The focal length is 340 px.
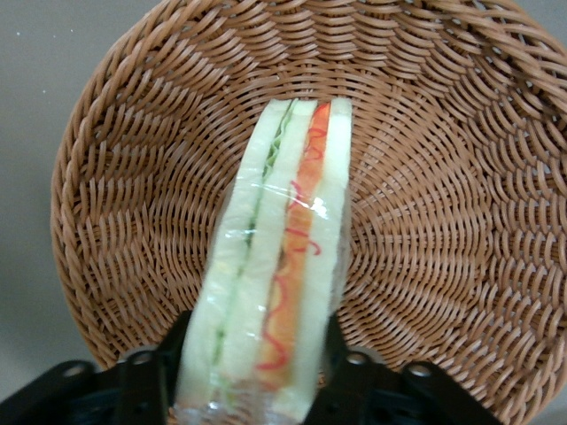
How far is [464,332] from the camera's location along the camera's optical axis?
220 millimetres

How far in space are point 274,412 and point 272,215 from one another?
2.87 inches

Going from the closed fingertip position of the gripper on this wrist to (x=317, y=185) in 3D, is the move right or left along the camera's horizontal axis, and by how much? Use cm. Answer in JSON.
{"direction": "right", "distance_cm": 2.6}

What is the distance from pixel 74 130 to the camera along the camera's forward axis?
17.5cm

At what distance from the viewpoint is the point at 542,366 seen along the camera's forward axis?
179 mm

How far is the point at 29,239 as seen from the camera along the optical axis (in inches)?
9.95

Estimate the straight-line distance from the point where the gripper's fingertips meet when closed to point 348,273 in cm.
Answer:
8.0

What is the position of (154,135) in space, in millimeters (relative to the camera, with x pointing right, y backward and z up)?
(-78, -204, 48)

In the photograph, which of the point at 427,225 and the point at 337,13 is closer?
the point at 337,13

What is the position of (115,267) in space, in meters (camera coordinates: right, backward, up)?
(-0.107, -0.216, -0.032)

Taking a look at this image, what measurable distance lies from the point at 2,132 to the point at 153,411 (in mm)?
247

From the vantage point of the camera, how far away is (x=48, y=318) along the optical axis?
0.877ft

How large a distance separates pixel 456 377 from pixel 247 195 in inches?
6.91

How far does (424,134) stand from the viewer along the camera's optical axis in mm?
197

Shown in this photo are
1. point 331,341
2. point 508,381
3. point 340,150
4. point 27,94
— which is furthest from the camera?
point 27,94

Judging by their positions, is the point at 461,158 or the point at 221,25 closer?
the point at 221,25

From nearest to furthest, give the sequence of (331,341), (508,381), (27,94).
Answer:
(331,341)
(508,381)
(27,94)

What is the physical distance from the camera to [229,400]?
120mm

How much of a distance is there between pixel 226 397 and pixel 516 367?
0.544 feet

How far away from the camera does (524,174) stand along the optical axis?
180mm

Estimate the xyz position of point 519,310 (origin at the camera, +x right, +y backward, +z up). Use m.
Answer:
(0.133, -0.194, -0.053)

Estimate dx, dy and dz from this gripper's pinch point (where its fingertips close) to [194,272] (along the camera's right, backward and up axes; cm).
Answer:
(-5.0, -6.9, 1.5)

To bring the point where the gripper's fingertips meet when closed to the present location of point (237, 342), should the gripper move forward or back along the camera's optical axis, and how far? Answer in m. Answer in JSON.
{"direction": "back", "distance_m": 0.039}

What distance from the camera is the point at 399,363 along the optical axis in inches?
9.15

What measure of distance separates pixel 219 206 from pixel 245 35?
3.93 inches

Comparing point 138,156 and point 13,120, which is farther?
point 13,120

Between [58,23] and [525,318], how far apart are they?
0.331 meters
